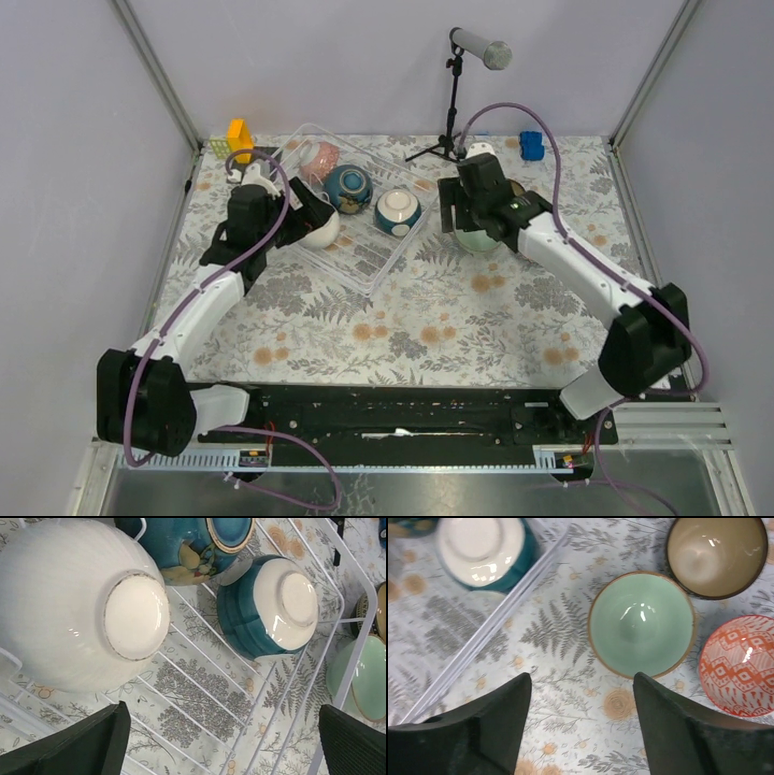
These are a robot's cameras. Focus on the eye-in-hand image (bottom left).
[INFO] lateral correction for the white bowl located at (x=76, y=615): Left by 3.1in
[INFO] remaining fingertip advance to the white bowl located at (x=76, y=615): 2.3in
